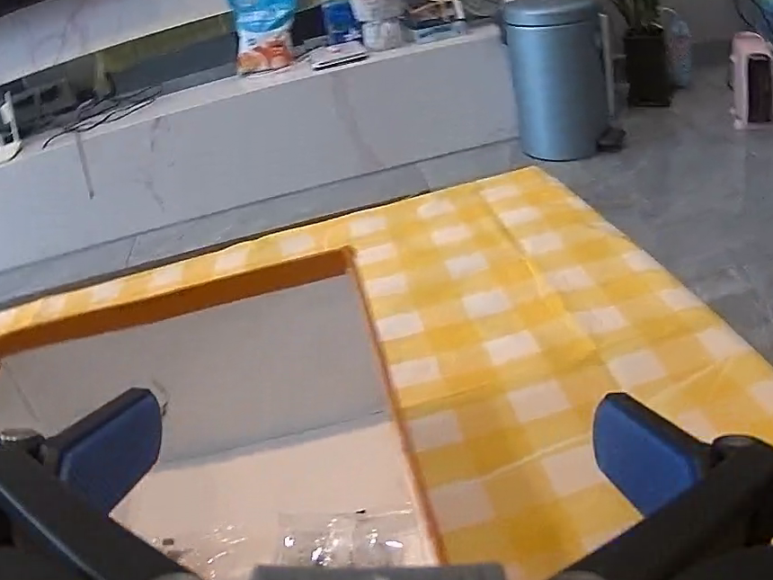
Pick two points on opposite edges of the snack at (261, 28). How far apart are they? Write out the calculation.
True size ≈ 15.1 cm
Edges: (237, 32), (292, 24)
Apparent size = √((292 − 237)² + (32 − 24)²) = 56 px
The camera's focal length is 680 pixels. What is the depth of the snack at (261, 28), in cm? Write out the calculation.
Distance = focal length × true size ÷ apparent size = 680 × 15.1 ÷ 56 = 183.4 cm
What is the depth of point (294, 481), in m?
0.34
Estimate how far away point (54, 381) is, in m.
0.33
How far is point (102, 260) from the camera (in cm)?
162.8
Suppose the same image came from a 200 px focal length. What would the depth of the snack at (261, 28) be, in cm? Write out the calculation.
Distance = focal length × true size ÷ apparent size = 200 × 15.1 ÷ 56 = 53.9 cm
